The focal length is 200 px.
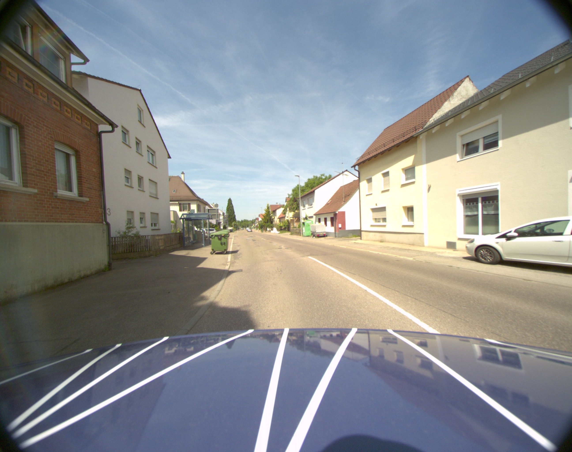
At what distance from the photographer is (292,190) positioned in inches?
1576

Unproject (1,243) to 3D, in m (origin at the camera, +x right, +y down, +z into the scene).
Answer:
(-5.99, 0.33, 4.21)

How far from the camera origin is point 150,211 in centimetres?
1571

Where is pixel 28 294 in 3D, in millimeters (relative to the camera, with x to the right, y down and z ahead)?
(-6067, 1548, 4715)

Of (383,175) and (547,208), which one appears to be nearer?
(547,208)

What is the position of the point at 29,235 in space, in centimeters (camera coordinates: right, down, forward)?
(-613, 17, 479)

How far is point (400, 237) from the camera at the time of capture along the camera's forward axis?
12.9m

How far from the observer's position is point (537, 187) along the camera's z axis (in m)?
6.76

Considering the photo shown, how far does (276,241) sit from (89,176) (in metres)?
15.3

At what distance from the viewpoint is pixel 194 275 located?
7350 millimetres

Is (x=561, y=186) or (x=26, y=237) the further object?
(x=561, y=186)

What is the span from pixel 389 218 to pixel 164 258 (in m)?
14.3

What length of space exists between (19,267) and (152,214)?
1292cm

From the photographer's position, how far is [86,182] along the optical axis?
6712 millimetres

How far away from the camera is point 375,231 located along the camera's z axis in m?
15.2

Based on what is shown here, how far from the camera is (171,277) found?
23.3 feet

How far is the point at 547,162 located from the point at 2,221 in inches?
586

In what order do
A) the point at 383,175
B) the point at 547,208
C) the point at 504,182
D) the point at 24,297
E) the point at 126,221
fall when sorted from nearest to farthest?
the point at 24,297, the point at 547,208, the point at 504,182, the point at 126,221, the point at 383,175

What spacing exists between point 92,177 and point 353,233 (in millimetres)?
20339

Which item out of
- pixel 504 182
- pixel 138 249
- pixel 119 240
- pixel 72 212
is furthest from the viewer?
pixel 119 240

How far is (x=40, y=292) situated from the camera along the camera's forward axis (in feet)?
16.4

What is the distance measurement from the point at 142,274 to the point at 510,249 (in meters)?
12.3

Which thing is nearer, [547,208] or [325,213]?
[547,208]
